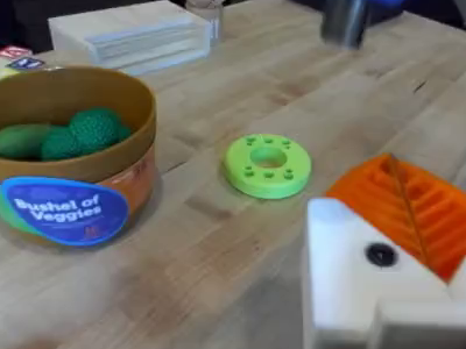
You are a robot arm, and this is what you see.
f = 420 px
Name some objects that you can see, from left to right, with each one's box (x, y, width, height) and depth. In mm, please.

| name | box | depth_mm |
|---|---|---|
| green toy vegetable | [41, 127, 42, 34] | 294 |
| green toy vegetable | [69, 108, 53, 47] | 303 |
| green plastic ring | [224, 134, 87, 65] | 442 |

